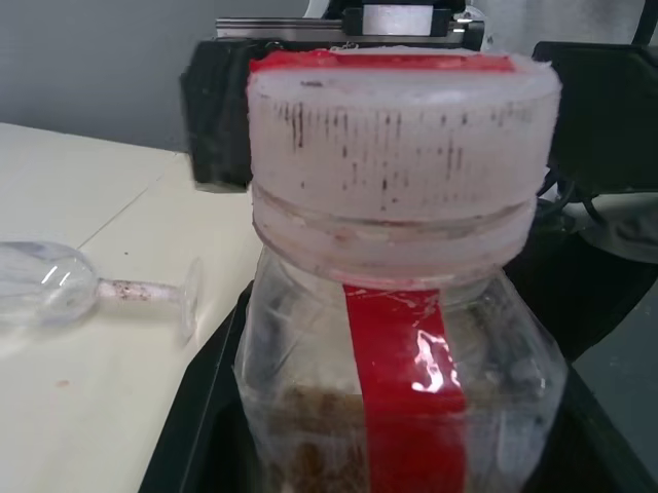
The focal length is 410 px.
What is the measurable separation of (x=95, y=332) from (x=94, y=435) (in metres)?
0.087

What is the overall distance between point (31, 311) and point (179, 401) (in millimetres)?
307

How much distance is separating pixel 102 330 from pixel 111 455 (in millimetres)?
104

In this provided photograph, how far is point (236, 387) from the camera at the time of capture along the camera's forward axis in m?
0.062

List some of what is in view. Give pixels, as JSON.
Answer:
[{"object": "wine glass", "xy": [41, 294]}]

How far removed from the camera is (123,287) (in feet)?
0.977

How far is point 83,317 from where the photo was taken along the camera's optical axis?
31.4 centimetres

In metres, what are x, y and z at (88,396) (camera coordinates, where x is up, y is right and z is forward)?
(-0.098, -0.158, 0.263)

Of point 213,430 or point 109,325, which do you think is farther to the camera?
point 109,325

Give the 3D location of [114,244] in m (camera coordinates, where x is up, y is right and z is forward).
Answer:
(0.004, -0.210, 0.394)

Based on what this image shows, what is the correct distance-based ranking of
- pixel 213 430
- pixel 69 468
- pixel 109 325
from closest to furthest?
pixel 213 430, pixel 69 468, pixel 109 325

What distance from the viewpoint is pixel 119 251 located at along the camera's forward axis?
0.387m

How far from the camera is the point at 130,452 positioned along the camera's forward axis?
238 millimetres

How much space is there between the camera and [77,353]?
0.287m

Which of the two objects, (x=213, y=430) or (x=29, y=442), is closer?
(x=213, y=430)

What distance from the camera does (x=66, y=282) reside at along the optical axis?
0.298 m

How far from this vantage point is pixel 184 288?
35.4 cm

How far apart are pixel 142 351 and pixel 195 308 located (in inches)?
2.18
